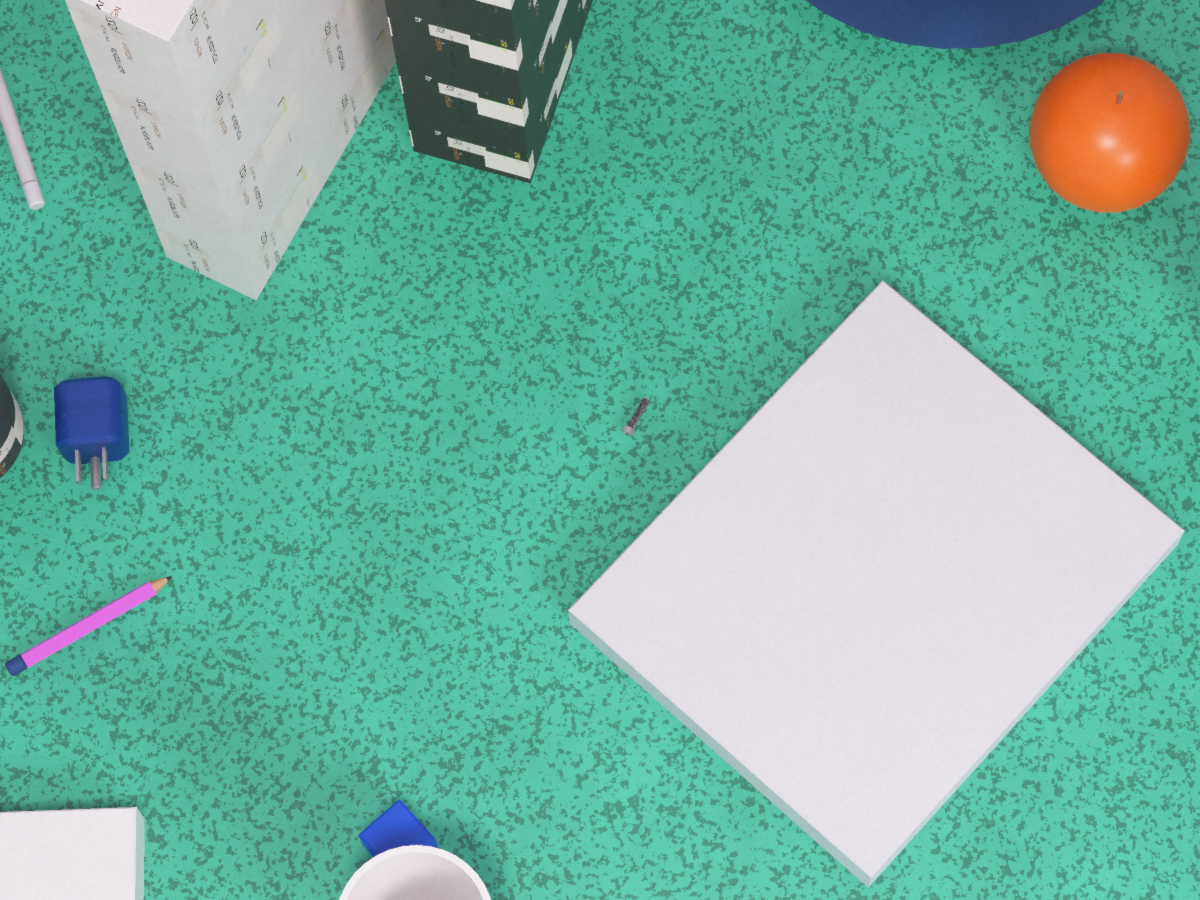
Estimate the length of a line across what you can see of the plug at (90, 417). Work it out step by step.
True size ≈ 5.3 cm
Endpoints: (89, 378), (94, 489)
Size in the image = √((94 - 89)² + (489 - 378)²) = 111 px
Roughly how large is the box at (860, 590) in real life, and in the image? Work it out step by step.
True size ≈ 22.3 cm
Endpoints: (716, 751), (1030, 403)
Size in the image = √((1030 - 716)² + (751 - 403)²) = 469 px
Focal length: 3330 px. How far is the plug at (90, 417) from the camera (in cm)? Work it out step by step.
Depth = focal length · true size / size in the image = 3330 · 5.3 / 111 = 159.0 cm
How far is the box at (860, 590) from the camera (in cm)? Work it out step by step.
Depth = focal length · true size / size in the image = 3330 · 22.3 / 469 = 158.3 cm
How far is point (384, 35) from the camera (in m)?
1.615
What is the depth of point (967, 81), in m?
1.644
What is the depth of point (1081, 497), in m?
1.548
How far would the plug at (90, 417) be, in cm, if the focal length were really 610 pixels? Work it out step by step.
Depth = focal length · true size / size in the image = 610 · 5.3 / 111 = 29.1 cm
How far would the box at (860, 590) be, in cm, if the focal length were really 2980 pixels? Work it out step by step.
Depth = focal length · true size / size in the image = 2980 · 22.3 / 469 = 141.7 cm
